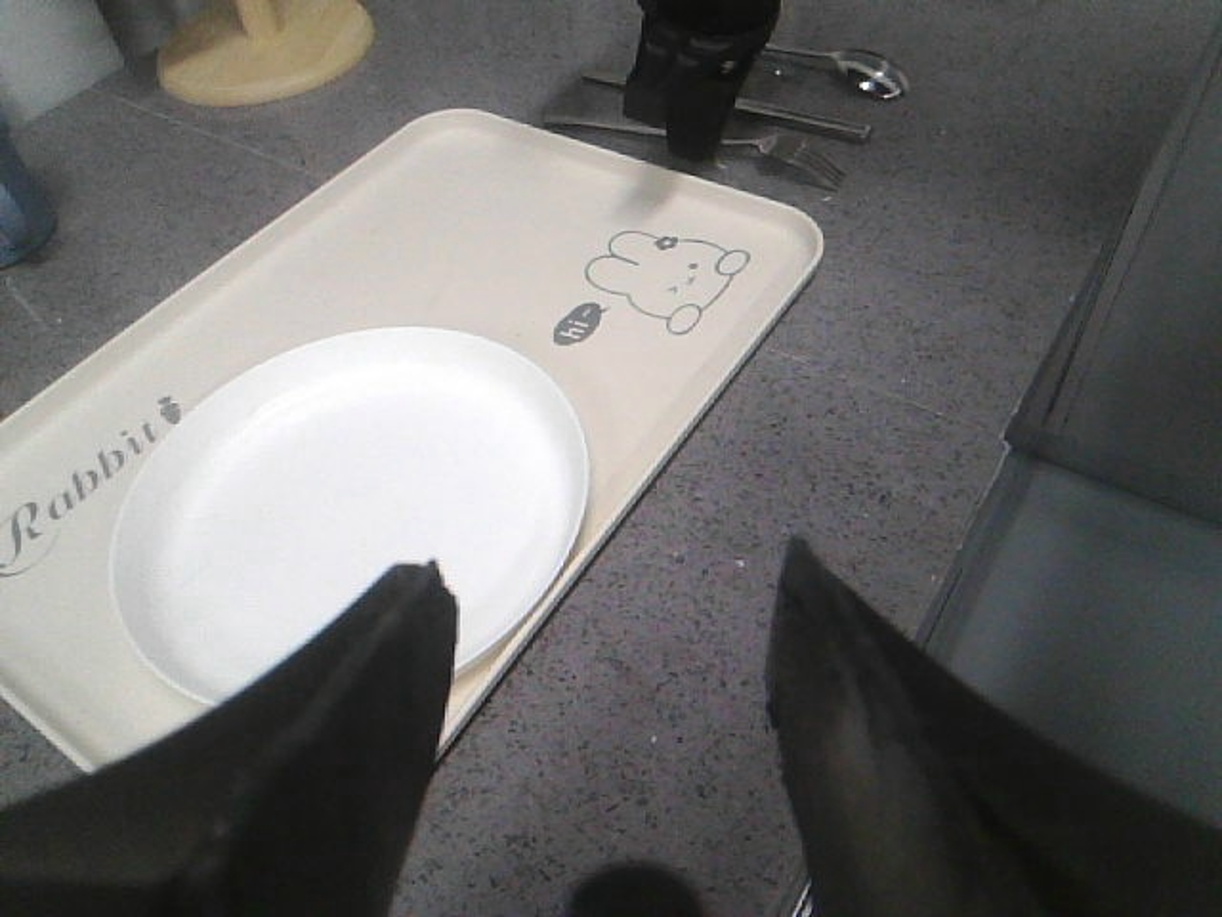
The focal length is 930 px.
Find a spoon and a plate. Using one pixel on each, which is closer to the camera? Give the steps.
Spoon: pixel (863, 67), depth ≈ 57.0 cm
Plate: pixel (363, 453), depth ≈ 39.9 cm
Depths: 39.9 < 57.0
Closer: plate
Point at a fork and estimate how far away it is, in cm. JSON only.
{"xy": [787, 148], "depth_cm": 52.9}
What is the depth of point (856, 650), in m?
0.095
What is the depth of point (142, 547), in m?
0.362
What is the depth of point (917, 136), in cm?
52.6
